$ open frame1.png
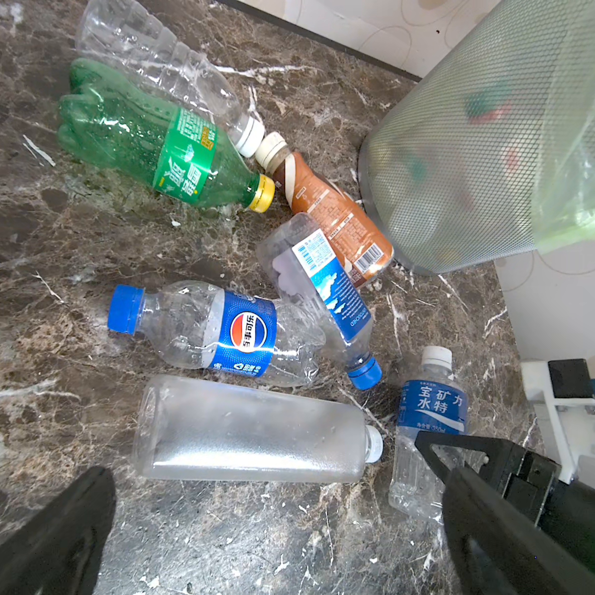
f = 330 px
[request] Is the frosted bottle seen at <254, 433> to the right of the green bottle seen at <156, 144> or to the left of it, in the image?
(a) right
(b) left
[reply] a
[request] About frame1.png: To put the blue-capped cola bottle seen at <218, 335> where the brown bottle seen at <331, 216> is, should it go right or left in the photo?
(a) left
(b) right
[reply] b
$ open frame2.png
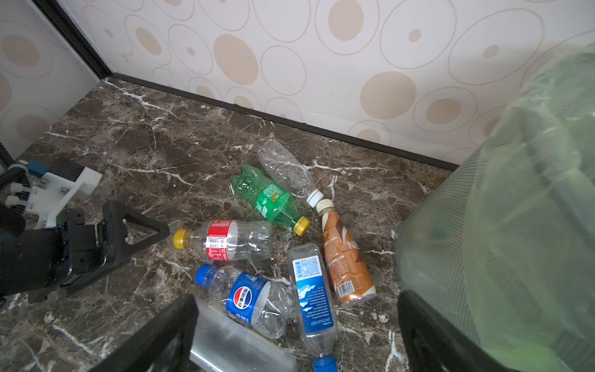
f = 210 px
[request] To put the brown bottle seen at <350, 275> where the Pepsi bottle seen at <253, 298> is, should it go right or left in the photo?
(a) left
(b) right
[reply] a
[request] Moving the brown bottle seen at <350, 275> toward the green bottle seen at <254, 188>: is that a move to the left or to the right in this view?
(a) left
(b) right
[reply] a
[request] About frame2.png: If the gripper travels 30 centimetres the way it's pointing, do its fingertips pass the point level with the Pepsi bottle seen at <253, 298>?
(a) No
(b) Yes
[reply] b
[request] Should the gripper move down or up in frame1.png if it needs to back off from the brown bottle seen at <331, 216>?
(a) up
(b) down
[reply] b
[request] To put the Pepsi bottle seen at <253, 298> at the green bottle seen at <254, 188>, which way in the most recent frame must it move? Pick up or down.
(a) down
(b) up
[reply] b
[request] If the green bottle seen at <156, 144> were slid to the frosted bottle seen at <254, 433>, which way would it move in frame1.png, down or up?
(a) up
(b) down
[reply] b
